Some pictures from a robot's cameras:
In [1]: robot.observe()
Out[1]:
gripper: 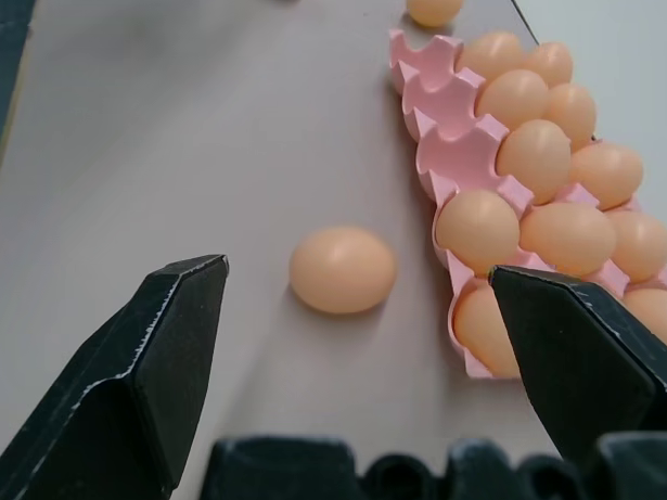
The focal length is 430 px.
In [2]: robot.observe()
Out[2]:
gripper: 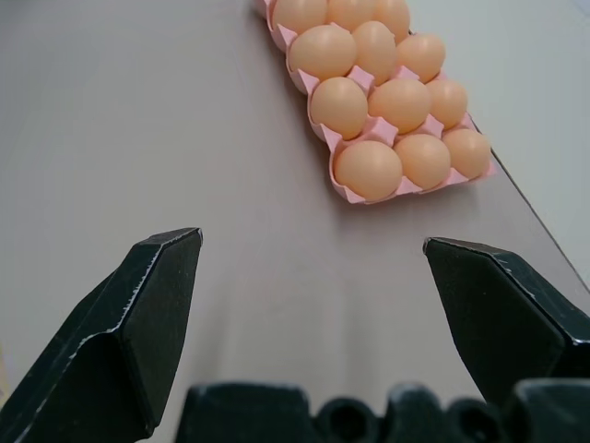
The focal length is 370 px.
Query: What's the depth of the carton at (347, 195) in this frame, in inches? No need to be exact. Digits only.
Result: 9
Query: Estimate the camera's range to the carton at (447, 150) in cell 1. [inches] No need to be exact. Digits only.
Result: 10
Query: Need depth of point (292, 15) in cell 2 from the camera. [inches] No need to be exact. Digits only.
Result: 10
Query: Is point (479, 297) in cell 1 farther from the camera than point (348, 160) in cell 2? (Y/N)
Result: N
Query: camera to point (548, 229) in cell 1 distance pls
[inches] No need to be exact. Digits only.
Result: 8
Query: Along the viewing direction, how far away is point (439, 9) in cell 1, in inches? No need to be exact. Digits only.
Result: 13
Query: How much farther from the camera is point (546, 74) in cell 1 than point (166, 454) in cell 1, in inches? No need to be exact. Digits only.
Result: 9
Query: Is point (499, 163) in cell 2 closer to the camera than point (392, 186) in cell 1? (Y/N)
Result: N
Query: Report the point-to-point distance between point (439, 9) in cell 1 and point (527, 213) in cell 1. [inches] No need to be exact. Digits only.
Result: 8
